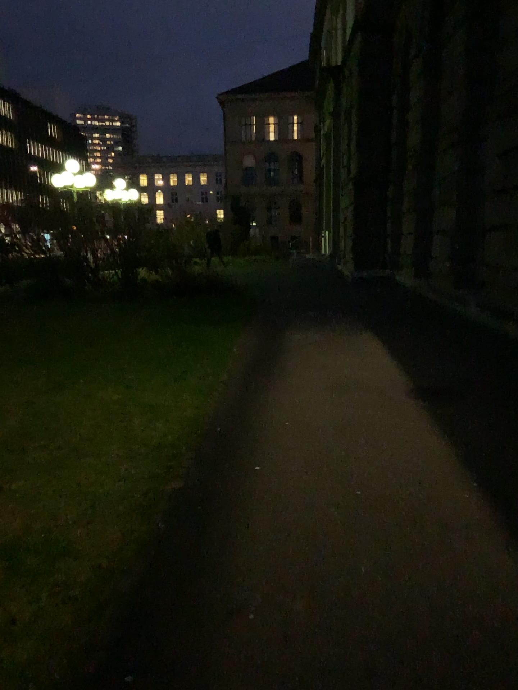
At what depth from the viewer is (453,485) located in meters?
3.21

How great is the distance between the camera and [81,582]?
8.00 feet

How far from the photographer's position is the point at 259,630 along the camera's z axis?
214cm

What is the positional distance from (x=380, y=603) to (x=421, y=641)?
23 cm

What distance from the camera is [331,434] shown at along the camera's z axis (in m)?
4.06

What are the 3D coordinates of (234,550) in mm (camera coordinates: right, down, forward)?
(-108, 993, 2672)

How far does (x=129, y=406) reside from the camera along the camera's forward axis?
15.3ft

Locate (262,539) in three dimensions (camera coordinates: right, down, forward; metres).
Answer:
(0.02, 0.97, 2.75)

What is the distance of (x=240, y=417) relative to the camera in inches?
175

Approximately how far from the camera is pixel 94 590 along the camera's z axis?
2.39m

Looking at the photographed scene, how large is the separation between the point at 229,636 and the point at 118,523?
3.35 feet

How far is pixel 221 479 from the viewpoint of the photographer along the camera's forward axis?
3414mm

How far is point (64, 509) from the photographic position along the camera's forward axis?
9.98ft

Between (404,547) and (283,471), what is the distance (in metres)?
1.01

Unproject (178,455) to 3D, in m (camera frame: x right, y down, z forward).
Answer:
(-0.53, 0.78, 3.77)

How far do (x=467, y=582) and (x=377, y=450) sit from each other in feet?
4.62
